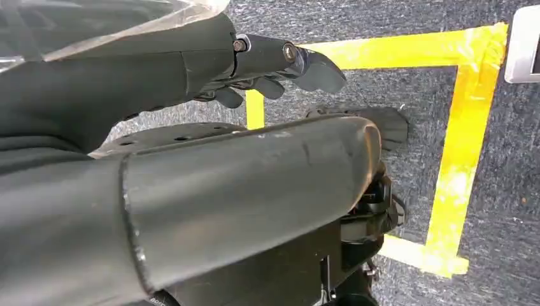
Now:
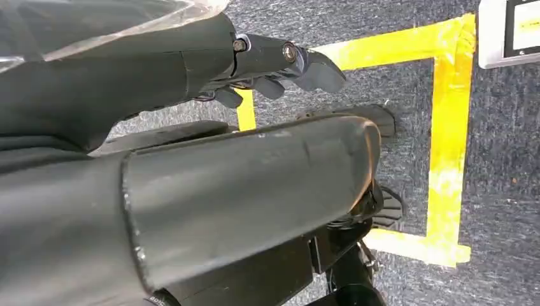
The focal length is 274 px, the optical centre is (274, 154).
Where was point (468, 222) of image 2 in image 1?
[470, 235]
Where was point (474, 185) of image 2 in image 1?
[481, 200]
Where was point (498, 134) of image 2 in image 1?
[514, 152]
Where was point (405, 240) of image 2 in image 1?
[404, 246]
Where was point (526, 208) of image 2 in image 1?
[532, 229]
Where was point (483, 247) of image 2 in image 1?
[481, 262]
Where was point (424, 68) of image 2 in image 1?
[446, 75]
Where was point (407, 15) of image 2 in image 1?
[436, 18]
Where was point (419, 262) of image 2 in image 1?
[415, 269]
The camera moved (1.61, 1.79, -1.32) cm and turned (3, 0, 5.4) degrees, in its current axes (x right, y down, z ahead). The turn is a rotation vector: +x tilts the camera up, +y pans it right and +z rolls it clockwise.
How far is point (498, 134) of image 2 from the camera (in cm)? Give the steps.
Match in image 1: (514, 152)
Lens distortion: small
Without the rotation = (514, 152) rotated by (-3, 0, -5.4) degrees = (513, 144)
Parallax in x = 513 - 498 = 15 px
Pixels from centre = 513 - 274 = 239 px
Depth = (focal length * move right - pixels from centre * move ahead) / parallax = (274 * 1.61 - 239 * (-1.32)) / 15 = (441.14 - (-315.48)) / 15 = 756.62 / 15 = 50.4 cm
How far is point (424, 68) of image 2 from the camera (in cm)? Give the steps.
Match in image 1: (446, 75)
Lens distortion: small
Without the rotation = (446, 75) rotated by (-3, 0, -5.4) degrees = (436, 75)
Parallax in x = 436 - 424 = 12 px
Pixels from centre = 436 - 274 = 162 px
Depth = (focal length * move right - pixels from centre * move ahead) / parallax = (274 * 1.61 - 162 * (-1.32)) / 12 = (441.14 - (-213.84)) / 12 = 654.98 / 12 = 54.6 cm
